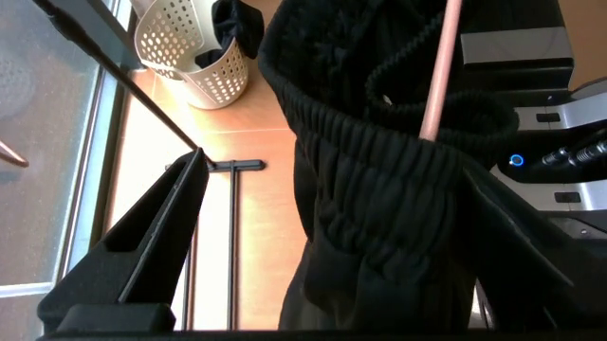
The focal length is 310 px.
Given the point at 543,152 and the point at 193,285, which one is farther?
the point at 193,285

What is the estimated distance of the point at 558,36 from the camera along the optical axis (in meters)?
0.422

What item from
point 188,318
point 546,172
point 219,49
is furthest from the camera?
point 219,49

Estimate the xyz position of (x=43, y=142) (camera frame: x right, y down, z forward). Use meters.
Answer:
(-0.917, -0.101, 1.093)

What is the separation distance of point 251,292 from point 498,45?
1.031 metres

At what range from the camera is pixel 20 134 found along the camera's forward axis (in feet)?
3.301

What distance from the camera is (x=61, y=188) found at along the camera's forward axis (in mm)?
1156

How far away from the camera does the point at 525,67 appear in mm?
424

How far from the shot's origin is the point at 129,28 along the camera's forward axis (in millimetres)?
1408

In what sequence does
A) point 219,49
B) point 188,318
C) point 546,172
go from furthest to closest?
point 219,49 → point 188,318 → point 546,172

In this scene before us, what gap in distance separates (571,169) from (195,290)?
3.712ft

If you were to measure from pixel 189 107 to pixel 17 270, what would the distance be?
83.2 centimetres

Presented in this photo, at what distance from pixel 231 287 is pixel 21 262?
67.1 cm

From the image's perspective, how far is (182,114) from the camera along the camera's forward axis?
4.544ft

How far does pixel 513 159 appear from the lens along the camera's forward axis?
411 mm

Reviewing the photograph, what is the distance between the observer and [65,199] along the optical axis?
117.9 cm

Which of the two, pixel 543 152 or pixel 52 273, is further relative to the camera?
pixel 52 273

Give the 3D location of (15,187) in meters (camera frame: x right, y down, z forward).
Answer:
(-0.909, 0.052, 0.981)

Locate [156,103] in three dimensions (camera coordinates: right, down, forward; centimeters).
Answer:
(-65.8, -30.8, 141.4)

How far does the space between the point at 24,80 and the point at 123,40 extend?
15.97 inches

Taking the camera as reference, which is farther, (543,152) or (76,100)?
(76,100)

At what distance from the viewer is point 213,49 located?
56.48 inches

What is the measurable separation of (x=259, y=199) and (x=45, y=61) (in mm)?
933
